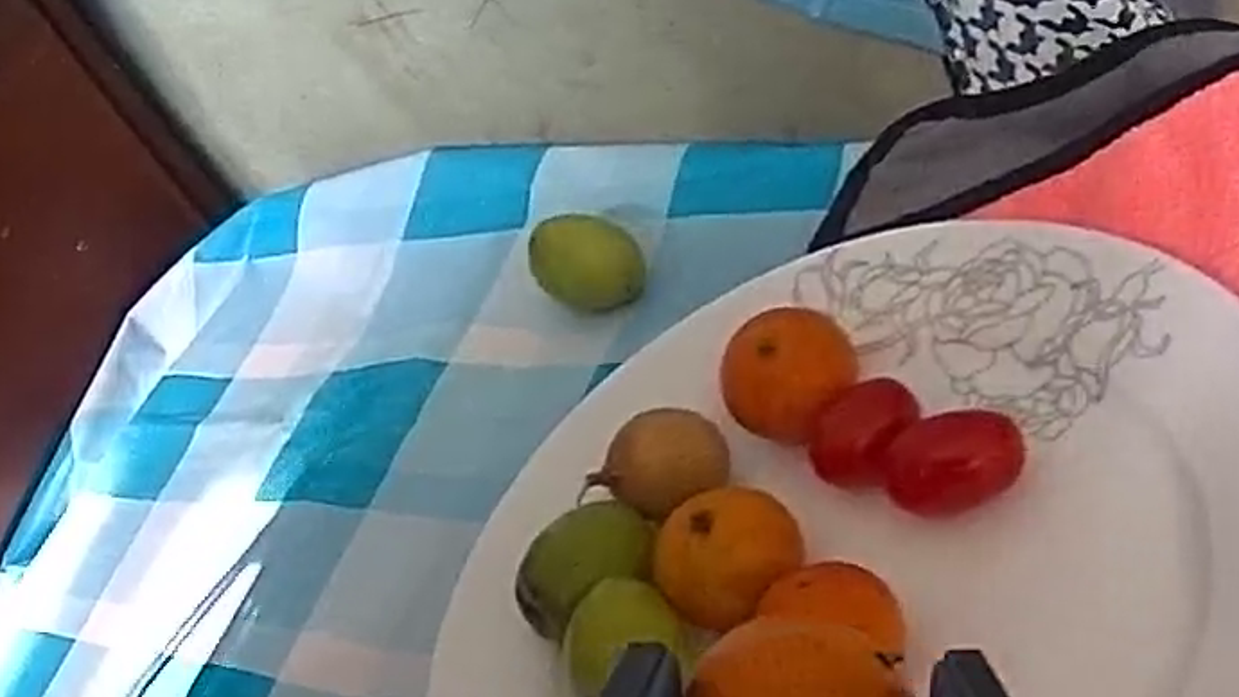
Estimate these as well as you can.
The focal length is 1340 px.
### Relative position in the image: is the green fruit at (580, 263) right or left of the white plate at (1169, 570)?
Left.

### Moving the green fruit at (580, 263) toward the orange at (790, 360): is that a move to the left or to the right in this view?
Right.

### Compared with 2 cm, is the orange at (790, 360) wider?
Yes.

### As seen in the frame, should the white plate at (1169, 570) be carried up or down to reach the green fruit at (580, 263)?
Up.

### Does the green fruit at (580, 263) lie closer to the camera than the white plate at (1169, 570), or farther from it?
Farther.

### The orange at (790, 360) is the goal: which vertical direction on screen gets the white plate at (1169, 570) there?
Up.

